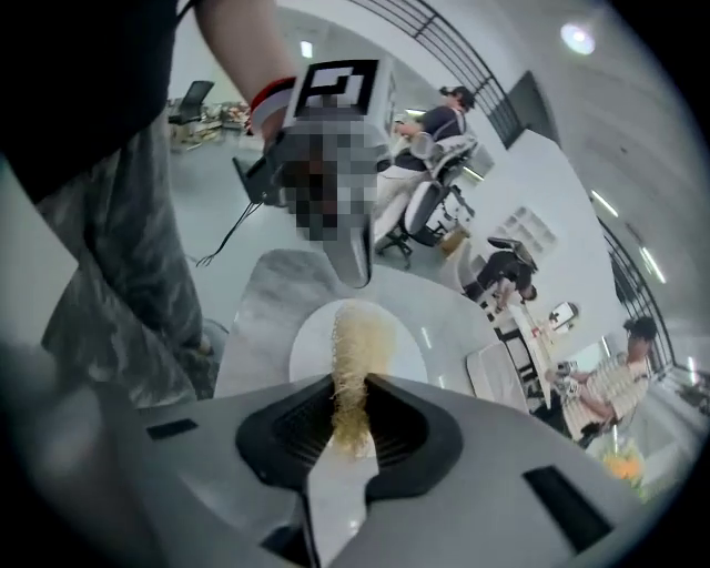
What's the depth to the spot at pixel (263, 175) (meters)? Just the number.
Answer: 0.122
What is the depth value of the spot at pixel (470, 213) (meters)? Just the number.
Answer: 2.852
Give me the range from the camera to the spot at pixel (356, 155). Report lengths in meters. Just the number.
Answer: 0.097
